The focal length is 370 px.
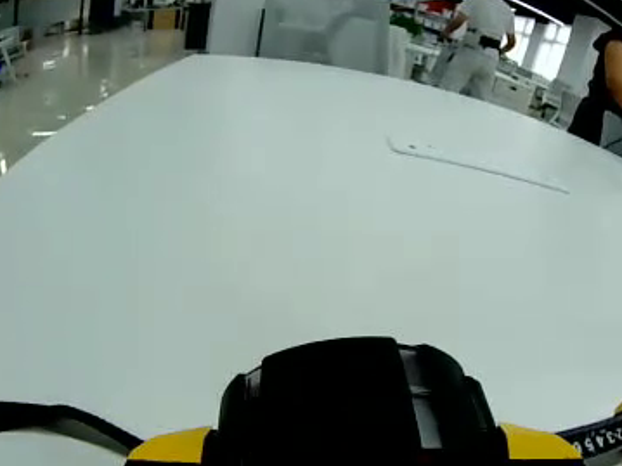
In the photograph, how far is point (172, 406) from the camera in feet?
0.483

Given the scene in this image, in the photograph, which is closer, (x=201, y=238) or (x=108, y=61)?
(x=201, y=238)

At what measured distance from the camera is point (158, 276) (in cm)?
21.5

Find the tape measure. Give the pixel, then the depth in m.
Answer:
[356, 401], 0.076 m

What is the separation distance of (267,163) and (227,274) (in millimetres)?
168

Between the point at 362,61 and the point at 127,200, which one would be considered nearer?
the point at 127,200

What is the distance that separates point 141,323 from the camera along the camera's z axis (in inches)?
7.24

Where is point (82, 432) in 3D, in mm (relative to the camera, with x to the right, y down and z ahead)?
(-109, 85, 125)

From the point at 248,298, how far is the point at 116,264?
3.72 inches

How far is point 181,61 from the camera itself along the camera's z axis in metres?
0.807

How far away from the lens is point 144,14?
4518 millimetres

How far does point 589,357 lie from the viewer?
0.641 ft

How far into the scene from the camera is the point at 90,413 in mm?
134

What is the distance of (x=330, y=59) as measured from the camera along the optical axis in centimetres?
106.0

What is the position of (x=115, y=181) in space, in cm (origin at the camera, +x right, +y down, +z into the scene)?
(-18.2, -5.0, 30.3)

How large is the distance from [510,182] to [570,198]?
0.126 meters

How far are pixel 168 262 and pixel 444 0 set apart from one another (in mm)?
7115

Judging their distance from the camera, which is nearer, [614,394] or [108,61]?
[614,394]
